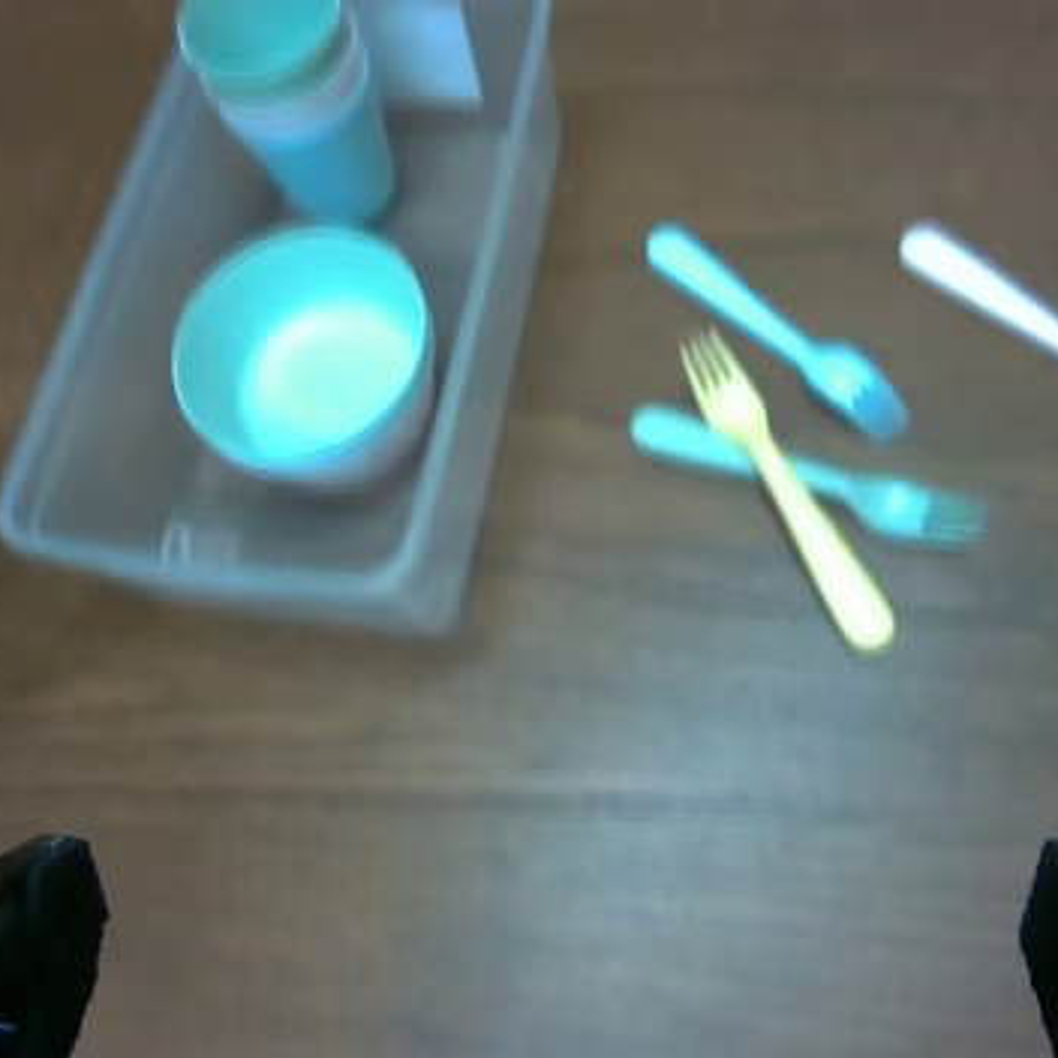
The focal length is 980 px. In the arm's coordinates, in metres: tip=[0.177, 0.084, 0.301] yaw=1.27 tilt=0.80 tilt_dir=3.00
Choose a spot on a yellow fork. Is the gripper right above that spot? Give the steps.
Yellow fork: at (719, 380)
Going straight down, the gripper lands at: (681, 904)
Offset right in the image ≈ 0.028 m
Offset up in the image ≈ 0.227 m
Image right, in the arm's axes = (cos(yaw), sin(yaw)) = (cos(1.27), sin(1.27)) = (0.296, 0.955)
Image up, in the arm's axes = (-sin(yaw), cos(yaw)) = (-0.955, 0.296)
Move = offset right * image right + offset up * image up = 0.028 * (0.296, 0.955) + 0.227 * (-0.955, 0.296) = (-0.208, 0.094) m
Goal = tip + move = (0.177, 0.084) + (-0.208, 0.094) = (-0.031, 0.178) m
Length of the move = sqrt((-0.208)^2 + 0.094^2) = 0.228 m
Lined up (within 0.02 m)? 0.228 >= 0.02, so no
